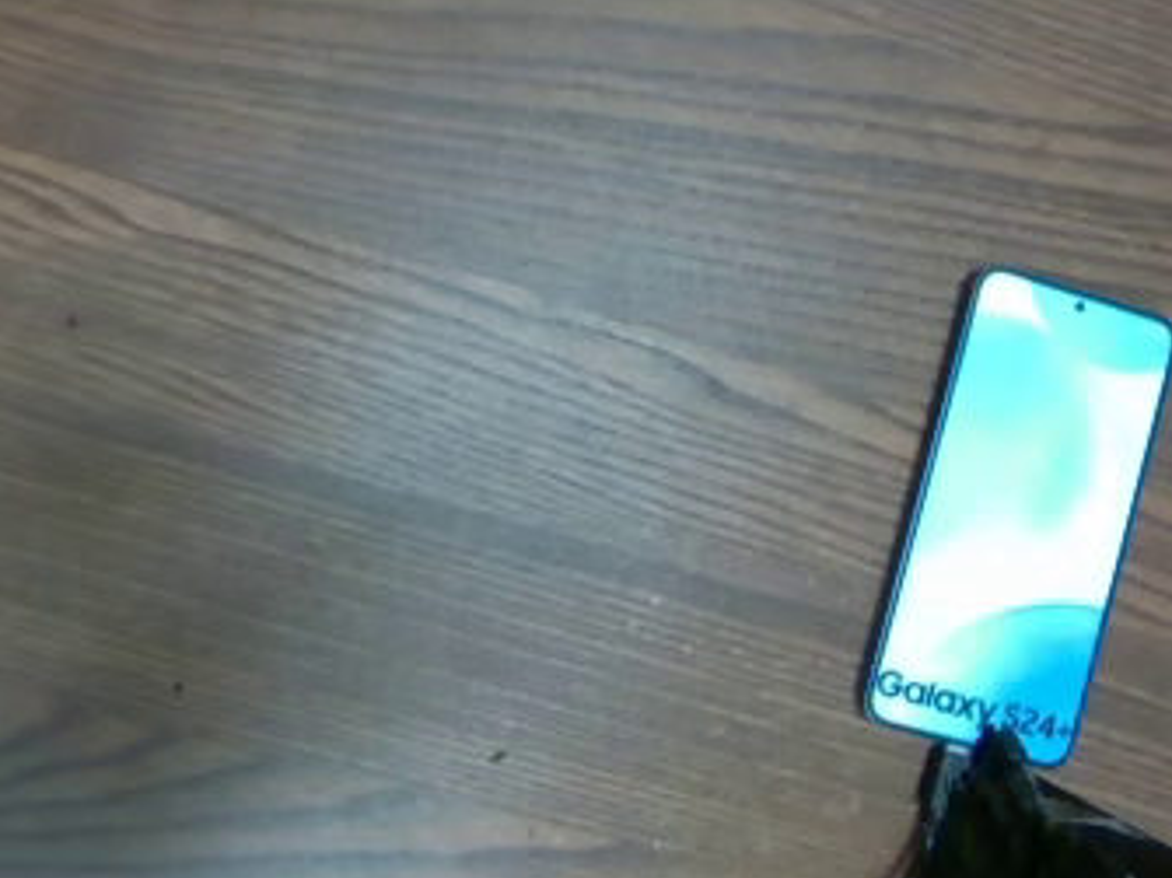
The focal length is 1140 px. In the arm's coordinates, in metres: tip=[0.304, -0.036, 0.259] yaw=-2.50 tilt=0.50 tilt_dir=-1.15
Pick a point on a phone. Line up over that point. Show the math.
Phone: at (1058, 379)
Where the gripper would land: (310, 548)
Error right in the image ≈ 0.248 m
Error up in the image ≈ 0.058 m
Image right, in the arm's axes = (cos(yaw), sin(yaw)) = (cos(-2.50), sin(-2.50)) = (-0.801, -0.598)
Image up, in the arm's axes = (-sin(yaw), cos(yaw)) = (0.598, -0.801)
Move = error right × image right + error up × image up = 0.248 × (-0.801, -0.598) + 0.058 × (0.598, -0.801) = (-0.164, -0.195) m
Goal = tip + move = (0.304, -0.036) + (-0.164, -0.195) = (0.140, -0.231) m
Length of the move = √((-0.164)² + (-0.195)²) = 0.255 m
Lined up before moving (within 0.02 m)? 0.255 ≥ 0.02, so no
